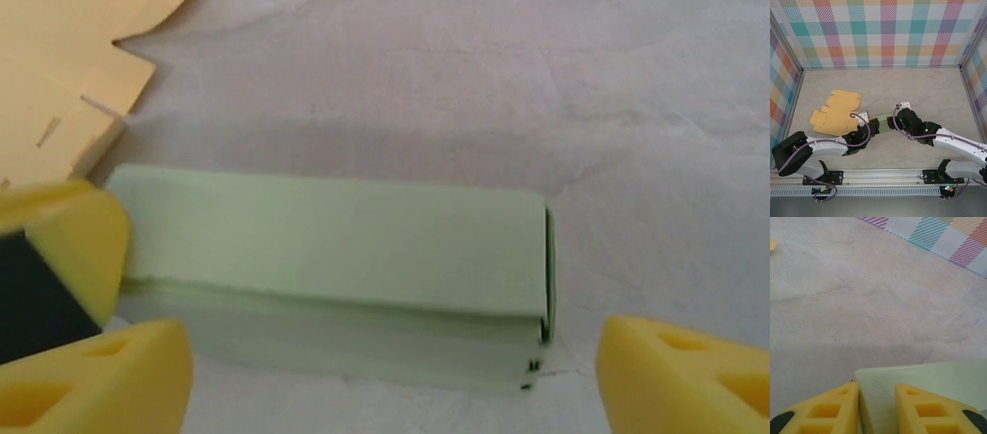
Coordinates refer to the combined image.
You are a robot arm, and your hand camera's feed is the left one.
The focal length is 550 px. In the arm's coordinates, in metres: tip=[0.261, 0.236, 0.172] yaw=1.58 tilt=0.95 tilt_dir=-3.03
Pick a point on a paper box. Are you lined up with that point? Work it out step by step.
Paper box: at (341, 249)
Where the gripper would land if it went straight down: (449, 392)
Error right in the picture: about -0.023 m
Error up in the picture: about 0.033 m
Picture right, in the arm's axes = (cos(yaw), sin(yaw)) = (cos(1.58), sin(1.58)) = (-0.009, 1.000)
Picture up, in the arm's axes = (-sin(yaw), cos(yaw)) = (-1.000, -0.009)
Move = error right * picture right + error up * picture up = -0.023 * (-0.009, 1.000) + 0.033 * (-1.000, -0.009) = (-0.033, -0.023) m
Target = tip + move = (0.261, 0.236) + (-0.033, -0.023) = (0.228, 0.213) m
Distance to move = sqrt((-0.033)^2 + (-0.023)^2) = 0.040 m
Lined up (within 0.02 m)? 0.040 >= 0.02, so no
